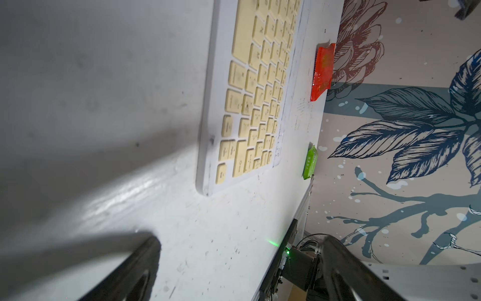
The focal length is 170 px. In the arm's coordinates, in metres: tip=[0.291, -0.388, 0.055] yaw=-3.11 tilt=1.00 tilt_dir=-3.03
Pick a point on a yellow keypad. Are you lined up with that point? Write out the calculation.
Yellow keypad: pixel (250, 98)
Where the gripper would land if lowered straight down: (190, 213)
Error right in the picture ≈ 0.070 m
Error up in the picture ≈ 0.063 m
Picture right, in the arm's axes = (cos(yaw), sin(yaw)) = (cos(-3.11), sin(-3.11)) = (-1.000, -0.032)
Picture up, in the arm's axes = (-sin(yaw), cos(yaw)) = (0.032, -1.000)
Move = error right * picture right + error up * picture up = 0.070 * (-1.000, -0.032) + 0.063 * (0.032, -1.000) = (-0.068, -0.065) m
Goal = tip + move = (0.291, -0.388) + (-0.068, -0.065) = (0.223, -0.453) m
Length of the move = sqrt((-0.068)^2 + (-0.065)^2) = 0.094 m
Lined up (within 0.02 m)? 0.094 >= 0.02, so no
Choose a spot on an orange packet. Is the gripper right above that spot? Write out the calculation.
Orange packet: pixel (323, 72)
Where the gripper would land if lowered straight down: (190, 213)
Error right in the picture ≈ 0.310 m
Error up in the picture ≈ 0.080 m
Picture right, in the arm's axes = (cos(yaw), sin(yaw)) = (cos(-3.11), sin(-3.11)) = (-1.000, -0.032)
Picture up, in the arm's axes = (-sin(yaw), cos(yaw)) = (0.032, -1.000)
Move = error right * picture right + error up * picture up = 0.310 * (-1.000, -0.032) + 0.080 * (0.032, -1.000) = (-0.307, -0.090) m
Goal = tip + move = (0.291, -0.388) + (-0.307, -0.090) = (-0.016, -0.478) m
Length of the move = sqrt((-0.307)^2 + (-0.090)^2) = 0.320 m
Lined up (within 0.02 m)? 0.320 >= 0.02, so no
